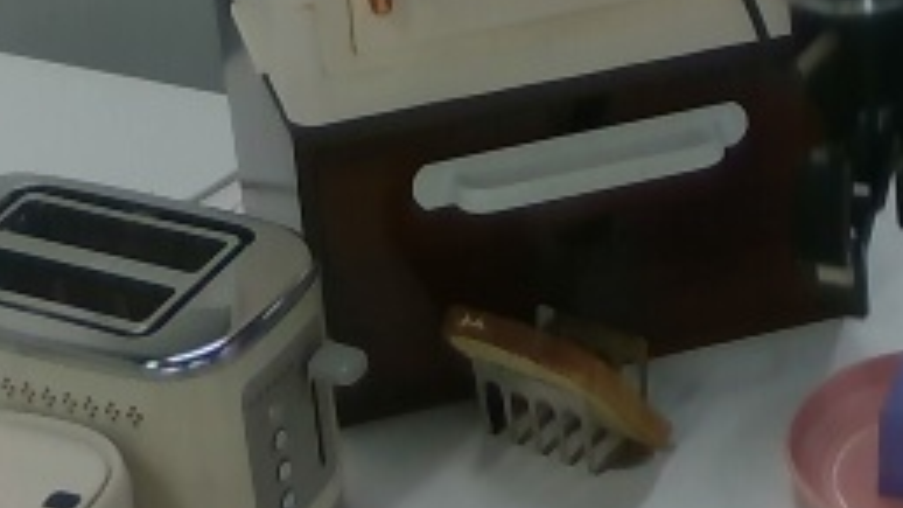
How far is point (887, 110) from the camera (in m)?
1.067
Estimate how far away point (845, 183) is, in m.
1.036
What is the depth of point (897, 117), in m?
1.078
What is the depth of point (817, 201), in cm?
104.2
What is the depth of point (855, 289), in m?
1.083
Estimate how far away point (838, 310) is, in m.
1.090
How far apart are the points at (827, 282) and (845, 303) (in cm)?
1.4
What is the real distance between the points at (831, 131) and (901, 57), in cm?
5.2
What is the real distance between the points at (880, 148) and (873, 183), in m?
0.018
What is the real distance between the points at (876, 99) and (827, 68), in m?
0.028
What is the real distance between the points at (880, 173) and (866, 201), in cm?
1.5
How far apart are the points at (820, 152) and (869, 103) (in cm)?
3.5
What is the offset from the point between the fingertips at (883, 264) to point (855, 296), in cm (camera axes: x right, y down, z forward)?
-2.5, 1.6, -4.3
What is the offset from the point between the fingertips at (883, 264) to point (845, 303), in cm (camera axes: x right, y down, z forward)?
-3.0, 2.0, -4.5
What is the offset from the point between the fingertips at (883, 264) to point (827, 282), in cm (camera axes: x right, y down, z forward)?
-3.9, 0.9, -4.5
